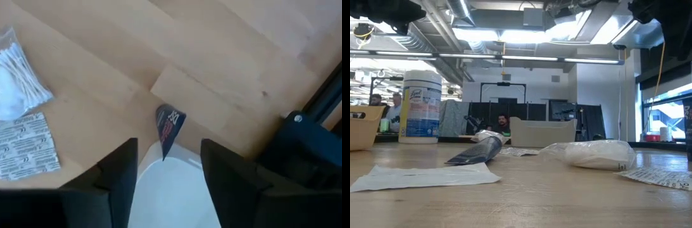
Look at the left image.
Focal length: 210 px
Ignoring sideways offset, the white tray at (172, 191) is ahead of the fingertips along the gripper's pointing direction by 0.146 metres.
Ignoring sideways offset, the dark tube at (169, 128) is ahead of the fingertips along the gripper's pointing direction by 0.084 metres.
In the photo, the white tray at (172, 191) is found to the right of the gripper.
